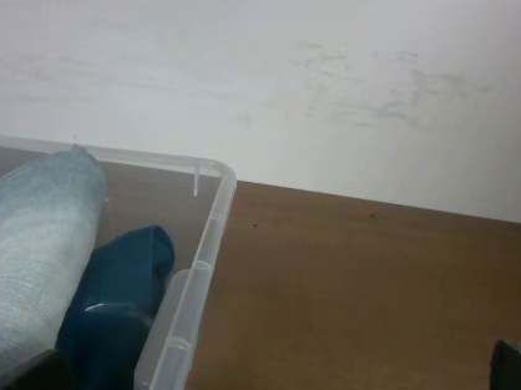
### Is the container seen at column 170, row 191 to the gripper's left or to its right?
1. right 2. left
2

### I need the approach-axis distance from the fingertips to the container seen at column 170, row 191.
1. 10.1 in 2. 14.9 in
1

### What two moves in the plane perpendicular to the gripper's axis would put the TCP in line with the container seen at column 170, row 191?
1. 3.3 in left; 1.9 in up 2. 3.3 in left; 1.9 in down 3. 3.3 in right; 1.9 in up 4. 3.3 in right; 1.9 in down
2

